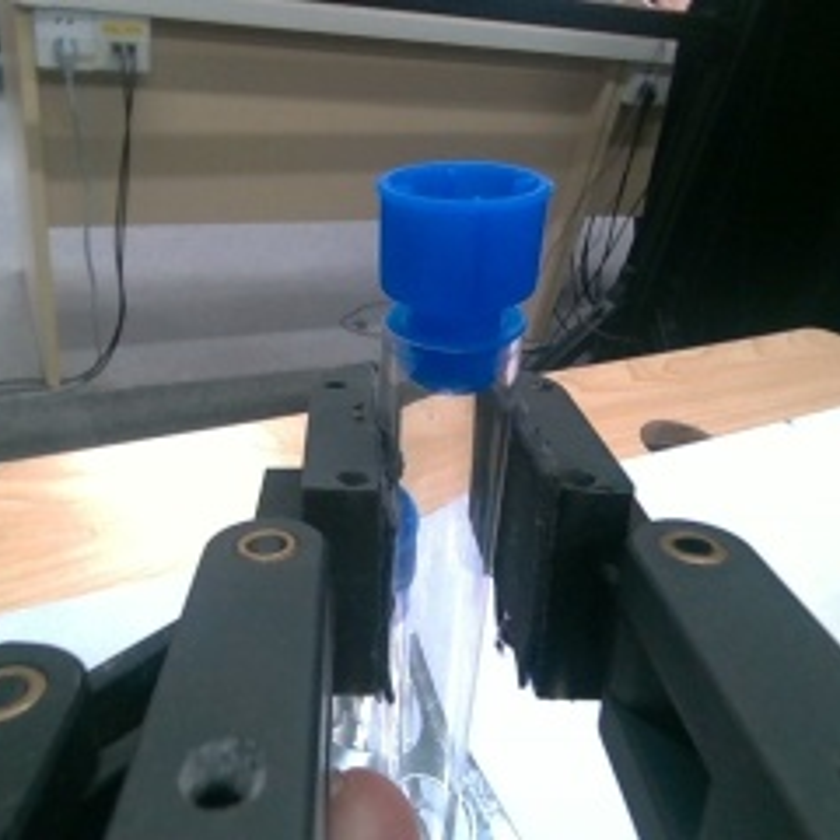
Question: Is the blue cap seen at column 449, row 299's width under 1.3 inches?
Answer: Yes.

Question: The blue cap seen at column 449, row 299, length end to end, in inches? Round it. Don't use digits.
Answer: One inch.

Question: Compute the depth of the blue cap seen at column 449, row 299 in camera coordinates. In inches, please. Round it. Don't use digits.
Answer: Three inches.

